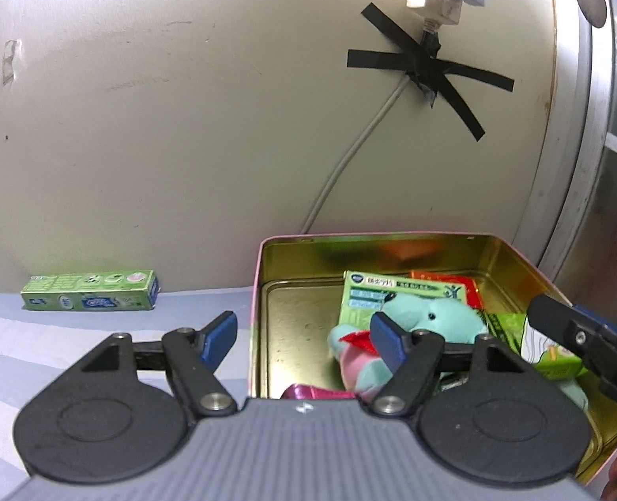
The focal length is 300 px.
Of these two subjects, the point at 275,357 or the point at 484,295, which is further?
the point at 484,295

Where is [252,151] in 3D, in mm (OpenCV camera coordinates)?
(-49, -86, 236)

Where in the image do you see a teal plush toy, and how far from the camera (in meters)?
(440,314), 0.157 meters

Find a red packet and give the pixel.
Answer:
[448, 279]

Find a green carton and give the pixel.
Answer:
(555, 362)

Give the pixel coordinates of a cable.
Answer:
(349, 152)

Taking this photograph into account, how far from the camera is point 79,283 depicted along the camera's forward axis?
245 mm

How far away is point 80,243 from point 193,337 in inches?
9.87

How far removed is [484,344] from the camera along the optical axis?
8.0 centimetres

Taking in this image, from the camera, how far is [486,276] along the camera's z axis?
311mm

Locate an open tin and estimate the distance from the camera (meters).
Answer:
[389,251], 0.292 meters

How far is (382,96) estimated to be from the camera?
22.9cm

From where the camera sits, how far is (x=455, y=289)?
238mm

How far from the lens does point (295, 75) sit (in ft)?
0.681

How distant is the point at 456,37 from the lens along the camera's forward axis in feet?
0.656

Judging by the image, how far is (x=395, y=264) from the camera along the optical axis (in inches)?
11.81

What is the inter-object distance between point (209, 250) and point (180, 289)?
0.206 feet

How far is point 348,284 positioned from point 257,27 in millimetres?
232

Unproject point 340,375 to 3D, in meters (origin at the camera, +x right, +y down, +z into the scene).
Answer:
(0.025, 0.100, 0.212)

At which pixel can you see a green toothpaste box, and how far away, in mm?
(89, 291), 239 mm

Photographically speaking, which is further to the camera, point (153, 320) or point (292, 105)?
point (153, 320)

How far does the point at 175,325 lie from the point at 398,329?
0.222 meters

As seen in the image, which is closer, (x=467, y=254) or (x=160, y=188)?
(x=160, y=188)
